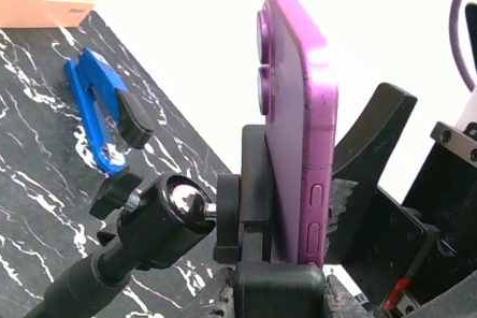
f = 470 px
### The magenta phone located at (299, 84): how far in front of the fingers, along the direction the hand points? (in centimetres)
approximately 1.5 cm

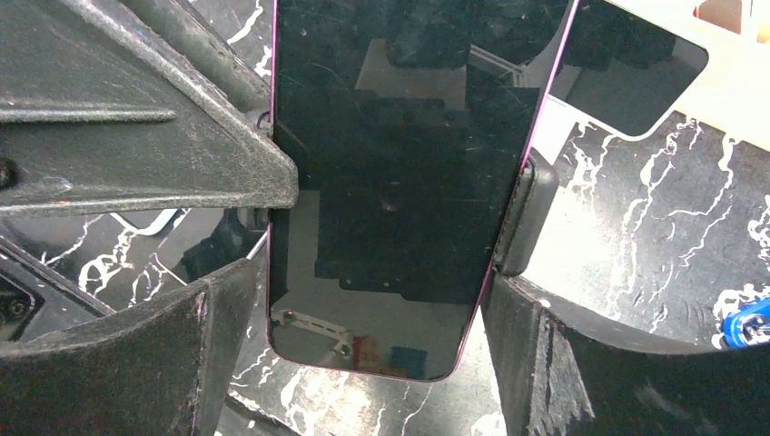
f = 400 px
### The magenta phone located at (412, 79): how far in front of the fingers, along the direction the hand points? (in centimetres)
approximately 0.7 cm

